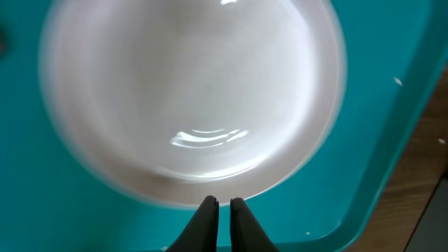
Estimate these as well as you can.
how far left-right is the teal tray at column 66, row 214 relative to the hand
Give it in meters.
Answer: 0.149 meters left
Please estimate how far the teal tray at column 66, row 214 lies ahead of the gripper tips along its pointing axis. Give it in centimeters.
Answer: Approximately 8.3 centimeters
